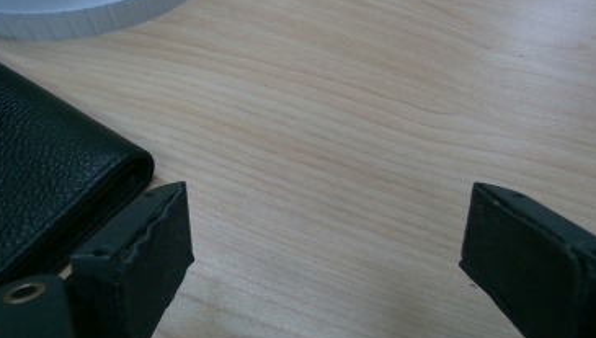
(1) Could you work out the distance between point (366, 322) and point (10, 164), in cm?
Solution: 13.0 cm
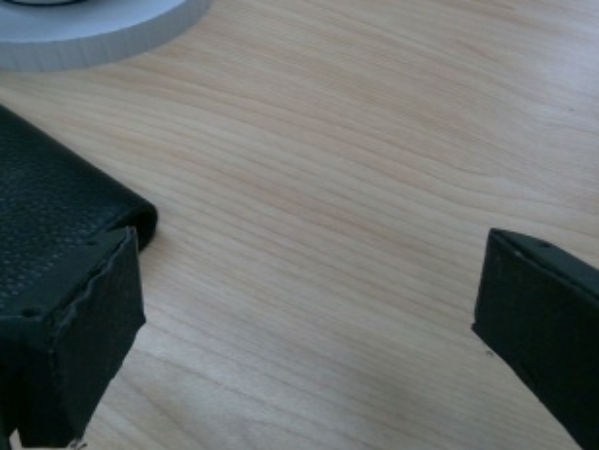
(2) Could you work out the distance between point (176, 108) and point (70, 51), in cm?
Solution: 5.7 cm
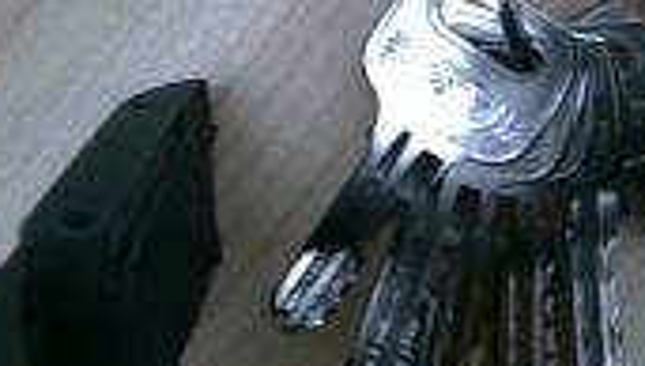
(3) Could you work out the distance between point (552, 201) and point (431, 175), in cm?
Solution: 1.6 cm
